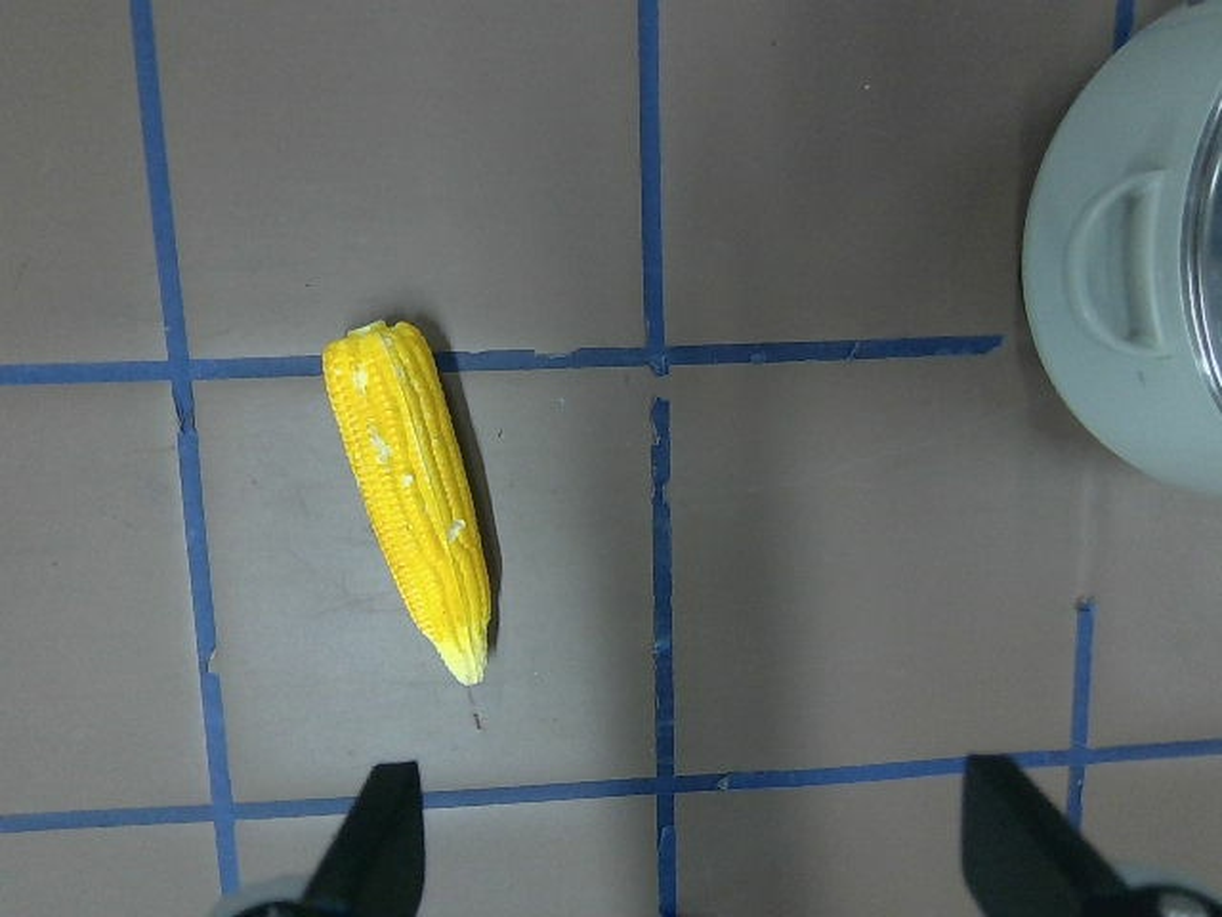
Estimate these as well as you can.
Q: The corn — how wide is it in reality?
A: about 4.8 cm
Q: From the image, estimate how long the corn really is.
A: about 18.9 cm
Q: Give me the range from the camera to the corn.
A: about 40.1 cm
